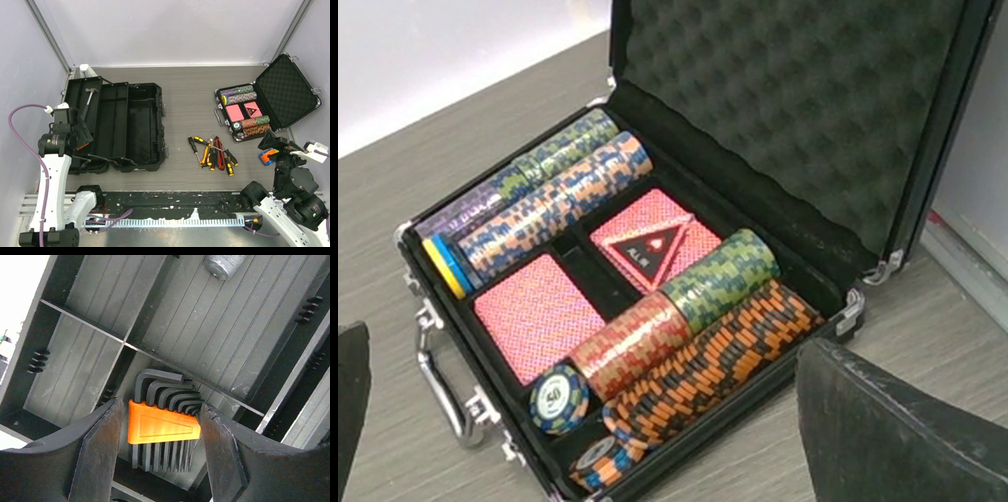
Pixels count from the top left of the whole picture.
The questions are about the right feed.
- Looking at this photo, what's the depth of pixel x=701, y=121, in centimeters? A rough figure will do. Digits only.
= 55
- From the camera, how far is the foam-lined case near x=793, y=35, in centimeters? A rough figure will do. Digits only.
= 45
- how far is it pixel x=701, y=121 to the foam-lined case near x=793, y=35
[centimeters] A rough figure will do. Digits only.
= 12
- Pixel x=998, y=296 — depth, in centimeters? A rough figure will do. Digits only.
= 48
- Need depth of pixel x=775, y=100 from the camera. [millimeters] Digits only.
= 482
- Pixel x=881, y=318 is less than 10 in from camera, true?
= No
